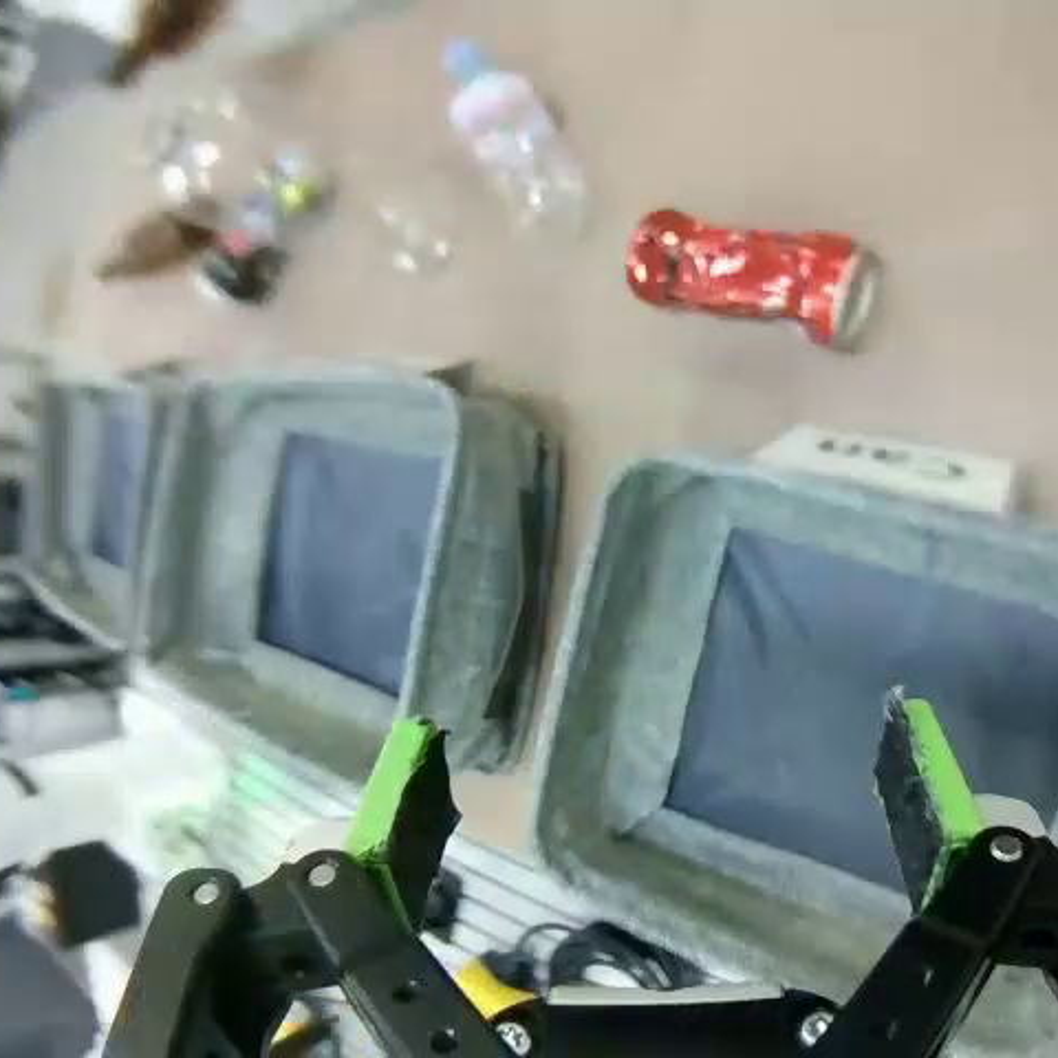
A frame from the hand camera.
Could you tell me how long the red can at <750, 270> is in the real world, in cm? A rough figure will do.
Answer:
13 centimetres
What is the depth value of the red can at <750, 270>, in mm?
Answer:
370 millimetres
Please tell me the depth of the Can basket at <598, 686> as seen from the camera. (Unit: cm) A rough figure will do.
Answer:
41 centimetres
